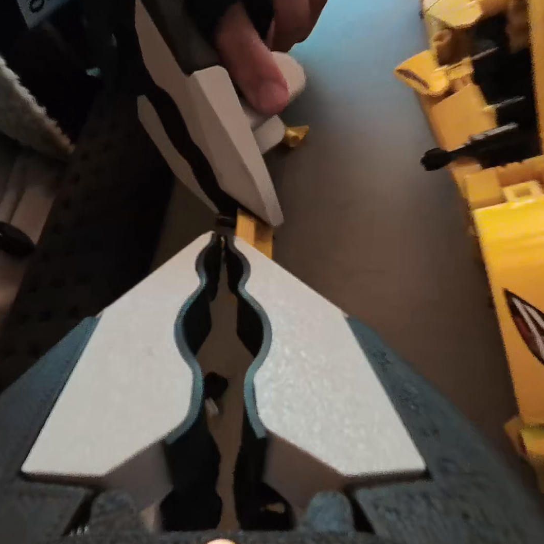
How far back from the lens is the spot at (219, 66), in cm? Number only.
15.5
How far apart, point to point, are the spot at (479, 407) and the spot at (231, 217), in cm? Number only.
11.0
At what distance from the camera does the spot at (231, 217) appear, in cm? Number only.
17.1
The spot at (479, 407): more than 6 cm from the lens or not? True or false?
True
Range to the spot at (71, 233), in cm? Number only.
25.6
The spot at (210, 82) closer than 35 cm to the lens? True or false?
True
